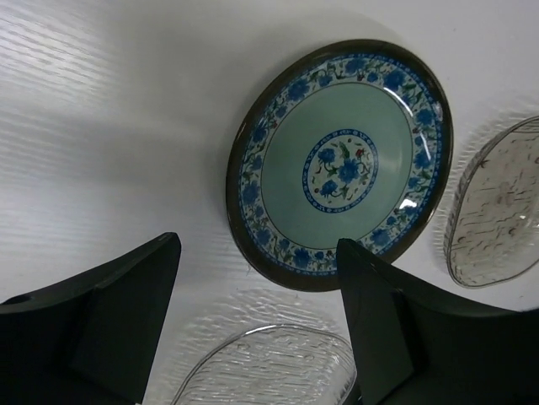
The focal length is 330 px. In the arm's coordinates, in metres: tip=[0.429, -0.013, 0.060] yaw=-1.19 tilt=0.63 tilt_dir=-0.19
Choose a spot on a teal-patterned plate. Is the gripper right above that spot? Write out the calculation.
Teal-patterned plate: at (341, 153)
Spot straight below the gripper: (235, 215)
Gap right in the picture ≈ 0.068 m
Gap up in the picture ≈ 0.028 m
Picture right, in the arm's axes = (cos(yaw), sin(yaw)) = (cos(-1.19), sin(-1.19)) = (0.372, -0.928)
Picture up, in the arm's axes = (-sin(yaw), cos(yaw)) = (0.928, 0.372)
Move = gap right * picture right + gap up * picture up = 0.068 * (0.372, -0.928) + 0.028 * (0.928, 0.372) = (0.051, -0.053) m
New position = tip + move = (0.429, -0.013) + (0.051, -0.053) = (0.480, -0.066) m
Distance to move = sqrt(0.051^2 + (-0.053)^2) = 0.074 m
Lined up (within 0.02 m)? 0.074 >= 0.02, so no
